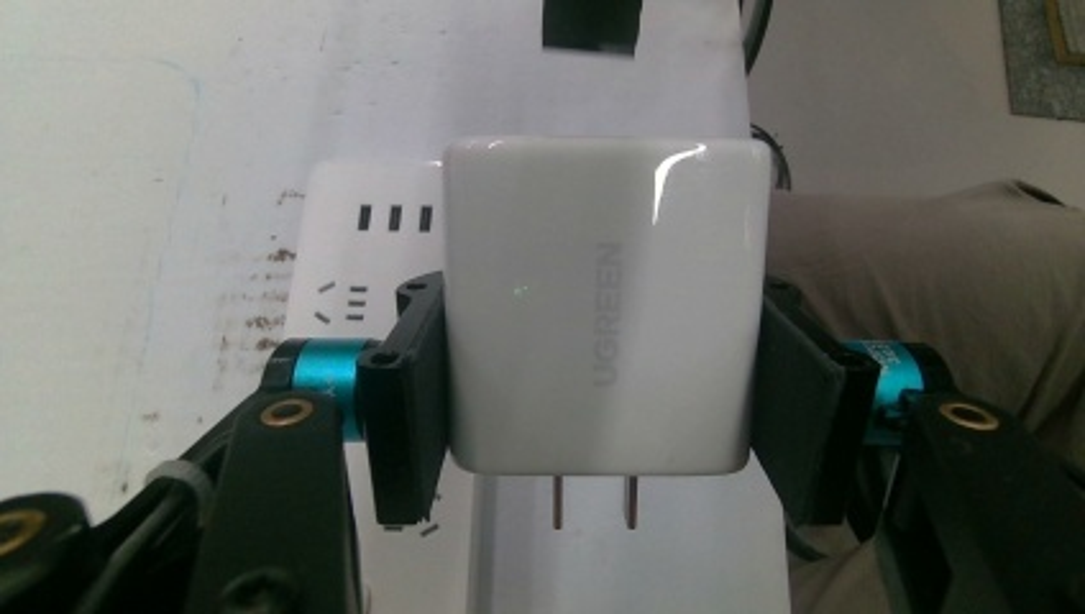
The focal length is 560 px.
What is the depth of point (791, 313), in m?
0.088
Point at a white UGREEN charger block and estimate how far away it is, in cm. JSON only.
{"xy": [605, 228], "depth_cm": 8.6}
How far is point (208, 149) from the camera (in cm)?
29.5
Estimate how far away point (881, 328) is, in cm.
39.2
